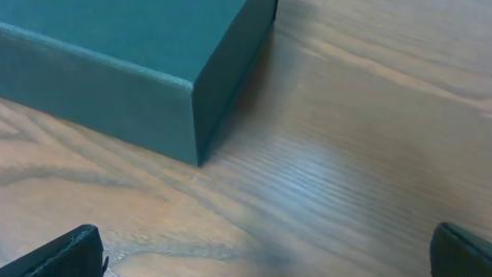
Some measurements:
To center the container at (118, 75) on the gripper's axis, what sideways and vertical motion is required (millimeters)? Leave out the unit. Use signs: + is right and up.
(-77, 21)
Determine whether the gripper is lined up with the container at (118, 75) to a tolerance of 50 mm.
No.
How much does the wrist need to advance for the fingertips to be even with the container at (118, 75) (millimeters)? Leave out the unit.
103
